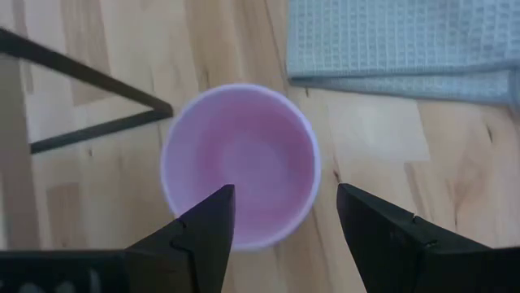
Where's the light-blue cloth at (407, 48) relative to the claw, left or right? right
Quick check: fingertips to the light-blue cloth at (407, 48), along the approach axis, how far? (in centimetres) about 12.6cm
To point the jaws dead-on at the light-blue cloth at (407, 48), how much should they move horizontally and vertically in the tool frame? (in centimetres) 10.6cm right and 5.7cm up
